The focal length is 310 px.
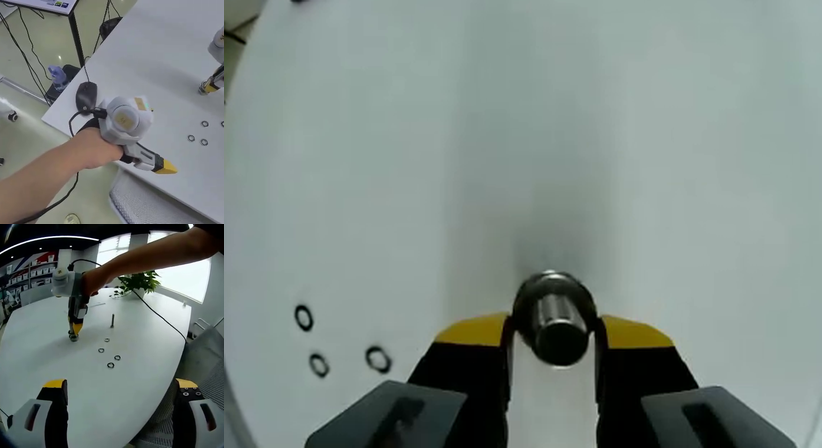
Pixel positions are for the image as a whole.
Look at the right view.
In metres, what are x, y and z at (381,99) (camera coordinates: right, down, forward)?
(-0.092, -0.076, 0.167)

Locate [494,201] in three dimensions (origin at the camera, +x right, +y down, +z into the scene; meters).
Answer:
(-0.015, -0.012, 0.160)

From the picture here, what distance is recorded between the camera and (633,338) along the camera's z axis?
0.088 m

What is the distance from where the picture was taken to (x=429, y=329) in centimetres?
15.7

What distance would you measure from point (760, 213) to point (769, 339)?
89 millimetres

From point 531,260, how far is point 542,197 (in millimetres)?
34

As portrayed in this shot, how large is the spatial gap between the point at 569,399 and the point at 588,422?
0.071 feet

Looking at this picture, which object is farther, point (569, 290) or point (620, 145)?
point (620, 145)

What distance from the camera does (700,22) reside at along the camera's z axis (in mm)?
161

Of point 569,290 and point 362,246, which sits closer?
point 569,290

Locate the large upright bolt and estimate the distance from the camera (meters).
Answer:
[555,320], 0.095 meters

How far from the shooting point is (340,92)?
0.170 metres

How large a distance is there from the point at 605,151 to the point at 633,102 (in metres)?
0.036

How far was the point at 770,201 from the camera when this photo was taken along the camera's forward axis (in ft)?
0.499

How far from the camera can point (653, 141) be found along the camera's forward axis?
0.158 metres

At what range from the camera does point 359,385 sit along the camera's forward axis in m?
0.157

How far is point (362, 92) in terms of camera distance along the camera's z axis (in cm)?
16.9
